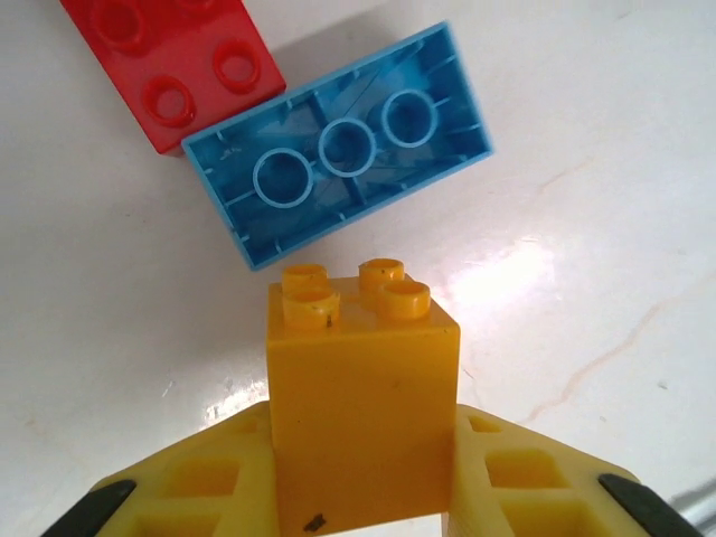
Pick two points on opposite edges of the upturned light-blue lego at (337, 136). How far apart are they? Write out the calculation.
Real size ≈ 3.0 cm
Endpoints: (313, 83), (371, 210)
Size in pixels = √((371 − 313)² + (210 − 83)²) = 140 px
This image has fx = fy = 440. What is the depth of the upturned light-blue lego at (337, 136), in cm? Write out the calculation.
Depth = focal length × real size ÷ size in pixels = 440 × 3.0 ÷ 140 = 9.4 cm
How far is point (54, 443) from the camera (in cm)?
11.9
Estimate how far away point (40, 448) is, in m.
0.118
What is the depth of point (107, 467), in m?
0.123
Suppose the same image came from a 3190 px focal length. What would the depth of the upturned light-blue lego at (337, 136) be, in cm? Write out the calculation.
Depth = focal length × real size ÷ size in pixels = 3190 × 3.0 ÷ 140 = 68.4 cm
